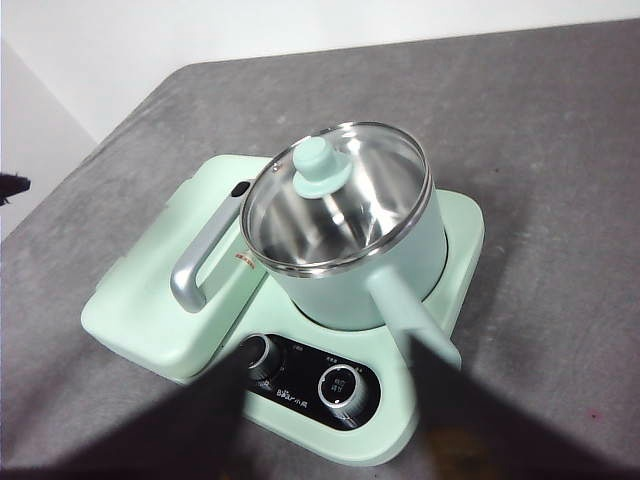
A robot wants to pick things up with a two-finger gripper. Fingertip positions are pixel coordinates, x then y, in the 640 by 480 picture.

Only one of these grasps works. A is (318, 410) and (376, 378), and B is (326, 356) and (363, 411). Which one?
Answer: A

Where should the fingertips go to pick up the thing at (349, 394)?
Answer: [[310, 396], [382, 390]]

